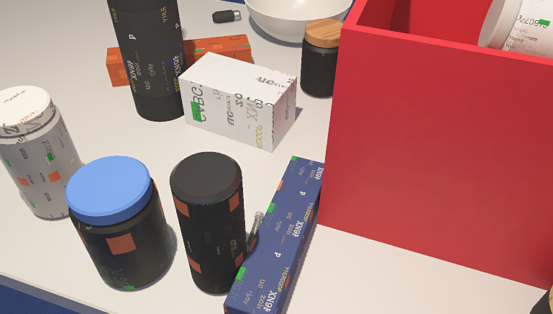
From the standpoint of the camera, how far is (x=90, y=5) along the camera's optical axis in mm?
809

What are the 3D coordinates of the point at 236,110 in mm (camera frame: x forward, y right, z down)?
(505, -47, -55)

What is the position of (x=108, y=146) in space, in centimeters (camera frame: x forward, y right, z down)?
(53.0, -20.6, -1.3)

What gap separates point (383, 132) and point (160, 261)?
22.5cm

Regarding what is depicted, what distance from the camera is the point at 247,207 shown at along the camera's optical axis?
1.519 ft

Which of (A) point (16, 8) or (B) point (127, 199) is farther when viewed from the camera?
(A) point (16, 8)

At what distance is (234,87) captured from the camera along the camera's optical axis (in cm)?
49.9

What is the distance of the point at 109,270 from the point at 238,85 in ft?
0.808

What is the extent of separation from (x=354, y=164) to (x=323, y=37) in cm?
23.0

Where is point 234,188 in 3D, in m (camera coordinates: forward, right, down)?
(0.307, -0.030, 0.022)

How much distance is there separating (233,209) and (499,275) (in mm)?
268

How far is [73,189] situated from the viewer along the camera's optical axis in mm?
334

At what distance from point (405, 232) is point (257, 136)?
8.10 inches

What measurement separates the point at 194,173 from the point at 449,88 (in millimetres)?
190

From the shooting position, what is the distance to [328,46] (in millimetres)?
547

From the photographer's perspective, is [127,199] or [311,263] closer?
[127,199]

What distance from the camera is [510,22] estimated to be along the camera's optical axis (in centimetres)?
39.9

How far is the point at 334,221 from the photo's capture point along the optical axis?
43.5 centimetres

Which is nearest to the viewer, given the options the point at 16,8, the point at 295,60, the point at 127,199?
the point at 127,199

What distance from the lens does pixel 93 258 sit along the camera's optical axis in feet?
1.188

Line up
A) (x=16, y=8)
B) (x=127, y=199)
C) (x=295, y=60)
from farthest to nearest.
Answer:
(x=16, y=8), (x=295, y=60), (x=127, y=199)

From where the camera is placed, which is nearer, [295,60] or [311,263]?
[311,263]

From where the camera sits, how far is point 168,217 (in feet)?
1.483
